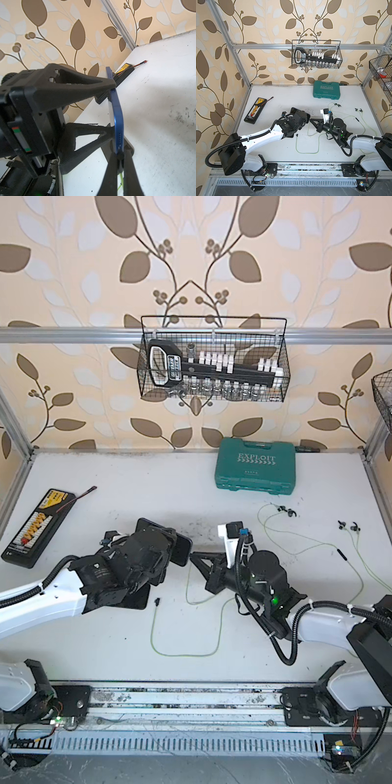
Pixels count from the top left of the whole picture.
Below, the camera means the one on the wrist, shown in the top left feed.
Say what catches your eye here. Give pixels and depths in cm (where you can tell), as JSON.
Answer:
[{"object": "yellow-green cable", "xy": [120, 176]}, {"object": "small black plug", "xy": [120, 158], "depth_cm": 8.5}]

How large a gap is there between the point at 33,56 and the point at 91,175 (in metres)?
0.573

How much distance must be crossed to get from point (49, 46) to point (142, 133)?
0.604 metres

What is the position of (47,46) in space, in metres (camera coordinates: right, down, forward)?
(-0.249, -0.247, 0.618)

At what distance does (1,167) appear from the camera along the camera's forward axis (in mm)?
350

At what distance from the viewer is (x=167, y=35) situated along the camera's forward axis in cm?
50.2

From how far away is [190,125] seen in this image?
0.195 meters

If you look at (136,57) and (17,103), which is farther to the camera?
(136,57)

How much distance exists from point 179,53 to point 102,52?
469 mm

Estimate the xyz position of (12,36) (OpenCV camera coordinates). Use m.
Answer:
(-0.375, -0.257, 0.568)

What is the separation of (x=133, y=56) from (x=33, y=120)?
2.153ft

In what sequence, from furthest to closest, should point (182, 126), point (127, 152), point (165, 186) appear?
point (182, 126) → point (165, 186) → point (127, 152)

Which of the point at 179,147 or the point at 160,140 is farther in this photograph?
the point at 160,140

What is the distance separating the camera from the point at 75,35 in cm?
64.9

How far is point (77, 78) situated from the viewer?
148mm

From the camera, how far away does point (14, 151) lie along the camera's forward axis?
0.411 ft

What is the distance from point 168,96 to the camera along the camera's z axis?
0.912 feet

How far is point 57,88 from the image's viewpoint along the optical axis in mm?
107
